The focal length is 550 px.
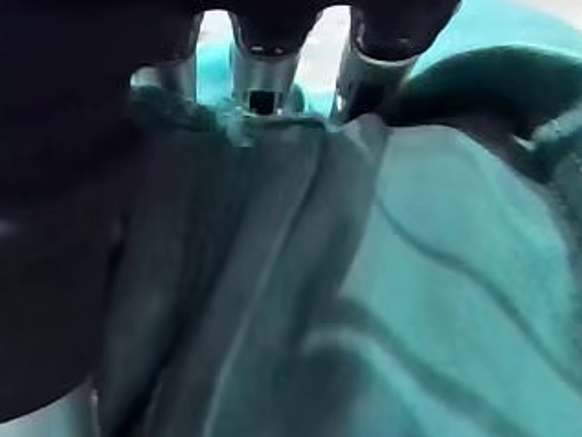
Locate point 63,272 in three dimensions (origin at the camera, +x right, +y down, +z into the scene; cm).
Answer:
(-2.7, 0.6, 6.3)

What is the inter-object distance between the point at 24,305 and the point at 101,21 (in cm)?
3.2

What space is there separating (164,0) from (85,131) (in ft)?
0.050

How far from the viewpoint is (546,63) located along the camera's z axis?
0.120m

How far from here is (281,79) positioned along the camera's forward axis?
0.310 ft

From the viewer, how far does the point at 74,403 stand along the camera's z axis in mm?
63

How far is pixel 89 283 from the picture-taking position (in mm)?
66

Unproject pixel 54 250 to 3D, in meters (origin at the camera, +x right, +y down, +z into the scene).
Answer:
(-0.027, 0.003, 0.061)

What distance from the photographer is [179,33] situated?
62mm

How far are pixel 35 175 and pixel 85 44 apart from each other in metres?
0.015

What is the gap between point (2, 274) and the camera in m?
0.058

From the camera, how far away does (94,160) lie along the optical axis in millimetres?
62

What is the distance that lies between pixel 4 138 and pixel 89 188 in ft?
0.036

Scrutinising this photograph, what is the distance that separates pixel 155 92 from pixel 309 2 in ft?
0.097

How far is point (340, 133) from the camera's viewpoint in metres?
0.107

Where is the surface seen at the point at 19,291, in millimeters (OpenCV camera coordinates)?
(-31, 8, 60)

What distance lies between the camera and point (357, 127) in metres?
0.110
